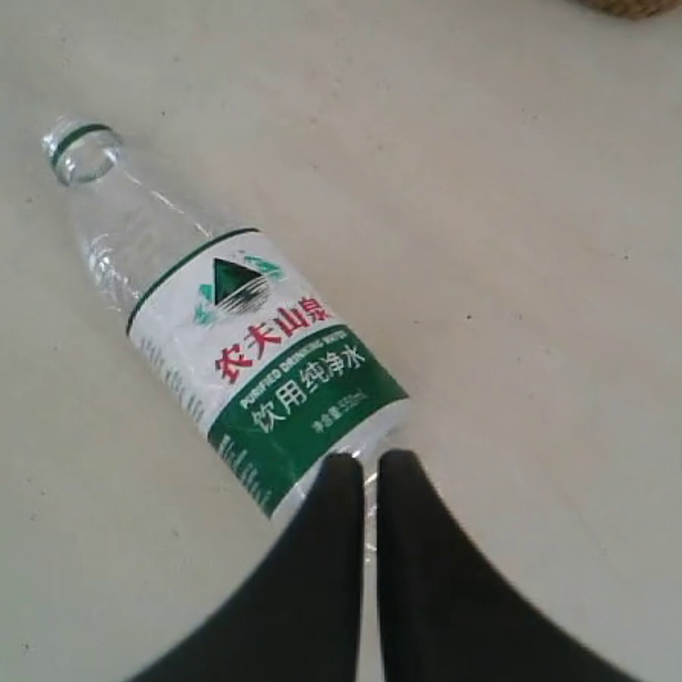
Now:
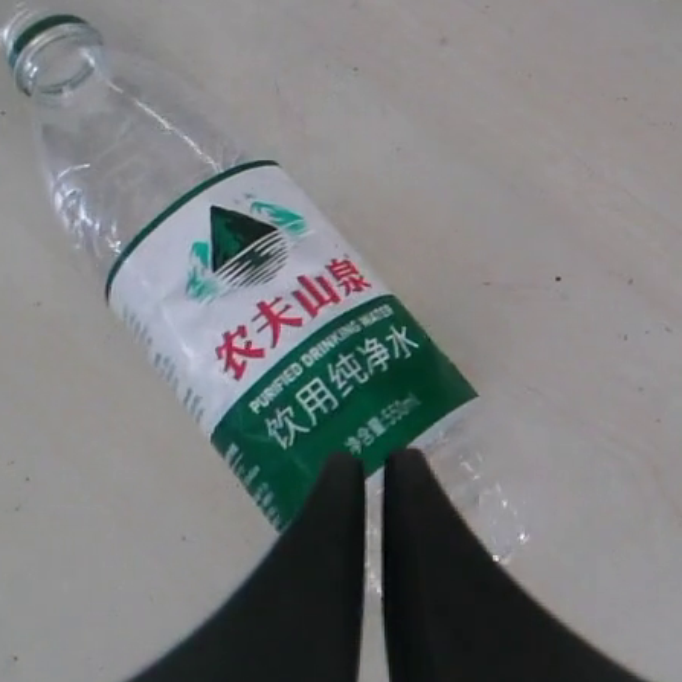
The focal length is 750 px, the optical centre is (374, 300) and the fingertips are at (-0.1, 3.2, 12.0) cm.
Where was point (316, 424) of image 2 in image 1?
[290, 414]
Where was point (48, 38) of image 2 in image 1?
[82, 142]
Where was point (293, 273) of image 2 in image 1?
[274, 306]
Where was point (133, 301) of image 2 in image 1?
[150, 331]
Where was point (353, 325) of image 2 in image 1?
[318, 343]
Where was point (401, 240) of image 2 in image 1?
[351, 288]
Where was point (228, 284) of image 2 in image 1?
[226, 314]
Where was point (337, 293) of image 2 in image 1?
[307, 320]
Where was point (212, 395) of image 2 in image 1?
[211, 398]
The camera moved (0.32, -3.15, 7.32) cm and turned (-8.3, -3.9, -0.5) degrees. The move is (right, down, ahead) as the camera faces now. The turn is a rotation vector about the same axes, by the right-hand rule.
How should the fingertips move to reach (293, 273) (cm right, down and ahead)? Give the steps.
Match in image 1: (274, 306)
Lens distortion: small
Corrected for the turn = (274, 306) rotated by (8.3, 3.9, 0.5) degrees = (325, 196)
Disparity in y = 196 − 273 = -77 px
Pixels from centre = 196 − 300 = -104 px
Depth = (focal length × move down − pixels from centre × move ahead) / disparity = (750 × (-3.15) − (-104) × 7.32) / (-77) = (-2362.5 − (-761.28)) / (-77) = -1601.22 / (-77) = 20.8 cm
Right of the camera = (x − centre x) × depth / focal length = (293 − 374) × 20.8 / 750 = -2.2 cm
Down from the camera = (y − centre y) × depth / focal length = (273 − 300) × 20.8 / 750 = -0.7 cm
Offset = (right, down, depth) − fingertips = (-2.2, -0.7, 20.8) − (-0.1, 3.2, 12.0) = (-2.1, -3.9, 8.8) cm
Would the fingertips close on that exact spot? no
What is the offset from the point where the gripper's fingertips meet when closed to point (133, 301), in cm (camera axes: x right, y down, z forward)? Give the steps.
Match in image 1: (150, 331)
Lens distortion: small
Corrected for the turn = (150, 331) rotated by (8.3, 3.9, 0.5) degrees = (204, 221)
Disparity in y = 221 − 301 = -80 px
Pixels from centre = 221 − 300 = -79 px
Depth = (focal length × move down − pixels from centre × move ahead) / disparity = (750 × (-3.15) − (-79) × 7.32) / (-80) = (-2362.5 − (-578.28)) / (-80) = -1784.22 / (-80) = 22.3 cm
Right of the camera = (x − centre x) × depth / focal length = (133 − 374) × 22.3 / 750 = -7.2 cm
Down from the camera = (y − centre y) × depth / focal length = (301 − 300) × 22.3 / 750 = 0.0 cm
Offset = (right, down, depth) − fingertips = (-7.2, 0.0, 22.3) − (-0.1, 3.2, 12.0) = (-7.1, -3.2, 10.3) cm
Would the fingertips close on that exact spot? no
